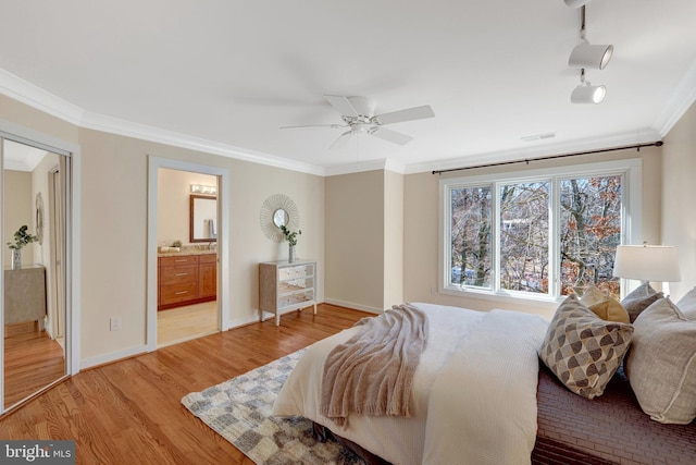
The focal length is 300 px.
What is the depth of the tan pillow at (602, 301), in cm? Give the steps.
Endpoints: (586, 287), (629, 323)
Physical size ≈ 31.2 cm
Apparent size = √((629 - 586)² + (323 - 287)²) = 56 px
Distance from the camera = focal length × physical size / apparent size = 300 × 31.2 / 56 = 167.1 cm
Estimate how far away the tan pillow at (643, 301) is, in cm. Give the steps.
Endpoints: (629, 320), (662, 292)
Physical size ≈ 26.5 cm
Apparent size = √((662 - 629)² + (320 - 292)²) = 43 px
Distance from the camera = focal length × physical size / apparent size = 300 × 26.5 / 43 = 184.9 cm
